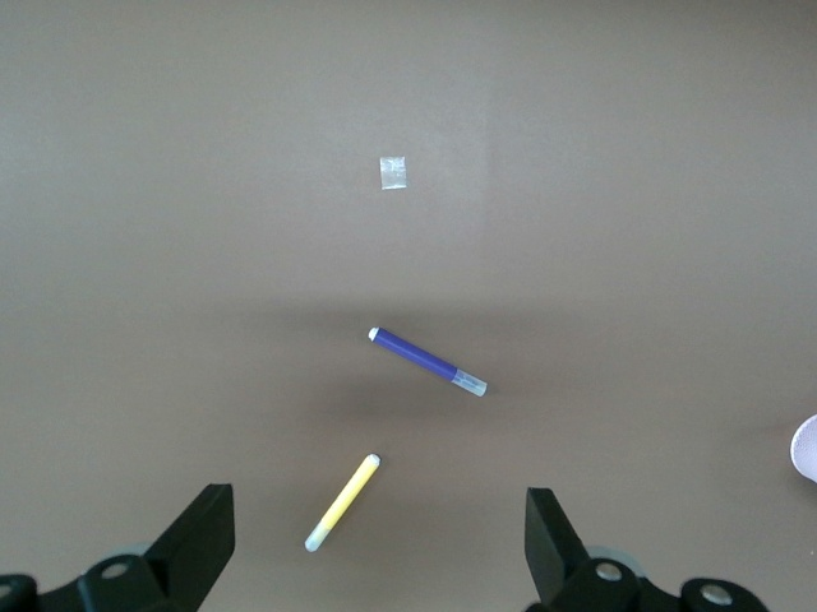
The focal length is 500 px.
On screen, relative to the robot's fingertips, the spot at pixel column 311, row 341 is higher.
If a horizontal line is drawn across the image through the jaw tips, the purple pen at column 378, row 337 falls above it.
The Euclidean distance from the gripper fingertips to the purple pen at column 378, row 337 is 34.2 cm.
